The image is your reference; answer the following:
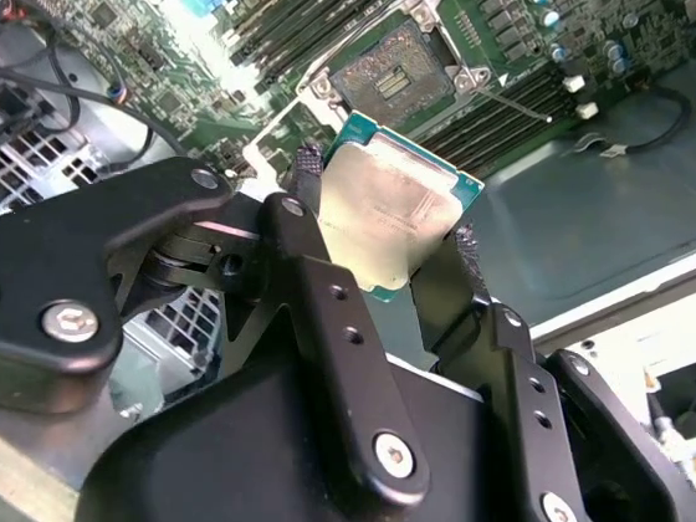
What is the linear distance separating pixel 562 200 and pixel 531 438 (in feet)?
0.739

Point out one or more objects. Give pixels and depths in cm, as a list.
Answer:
- cpu (407, 239): 14.8 cm

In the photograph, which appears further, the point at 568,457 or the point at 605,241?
the point at 605,241

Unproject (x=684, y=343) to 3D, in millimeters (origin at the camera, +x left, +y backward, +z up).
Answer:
(-306, -451, -75)

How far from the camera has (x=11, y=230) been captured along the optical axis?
0.070 metres

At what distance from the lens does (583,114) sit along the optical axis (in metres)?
0.292

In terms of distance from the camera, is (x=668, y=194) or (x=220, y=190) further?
(x=668, y=194)

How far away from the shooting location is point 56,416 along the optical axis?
62 mm

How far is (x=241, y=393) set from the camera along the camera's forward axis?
0.225ft

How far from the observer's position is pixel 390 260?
0.152 m

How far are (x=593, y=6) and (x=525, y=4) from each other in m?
0.038

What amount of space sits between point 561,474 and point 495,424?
1.4cm

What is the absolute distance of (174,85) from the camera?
302 millimetres

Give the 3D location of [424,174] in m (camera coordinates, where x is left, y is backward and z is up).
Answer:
(-0.021, -0.139, 0.024)

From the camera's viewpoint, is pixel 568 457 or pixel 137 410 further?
pixel 137 410

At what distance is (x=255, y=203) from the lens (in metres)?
0.121

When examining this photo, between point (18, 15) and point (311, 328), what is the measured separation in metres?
0.308

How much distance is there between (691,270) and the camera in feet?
0.637
